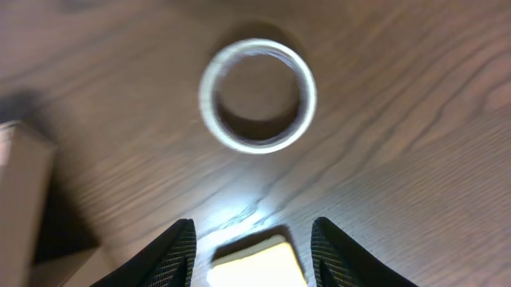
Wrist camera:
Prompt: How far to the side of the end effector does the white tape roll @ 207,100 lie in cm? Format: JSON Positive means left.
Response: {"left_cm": 3.9}

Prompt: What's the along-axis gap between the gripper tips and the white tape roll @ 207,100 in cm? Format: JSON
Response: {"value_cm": 13.9}

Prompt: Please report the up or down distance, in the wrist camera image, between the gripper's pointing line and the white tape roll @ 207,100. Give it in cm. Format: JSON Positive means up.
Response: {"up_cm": 1.3}

